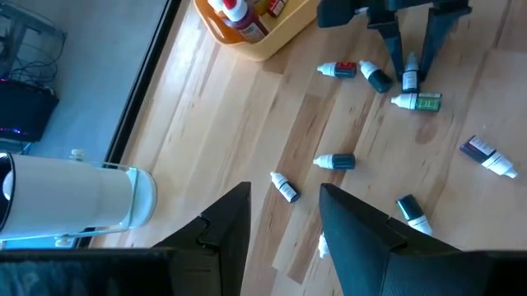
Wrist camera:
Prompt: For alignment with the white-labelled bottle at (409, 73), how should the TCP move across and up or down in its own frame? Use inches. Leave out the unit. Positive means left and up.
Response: (-5.9, 1.4)

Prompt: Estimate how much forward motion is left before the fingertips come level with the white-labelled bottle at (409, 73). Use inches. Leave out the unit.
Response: 8.2

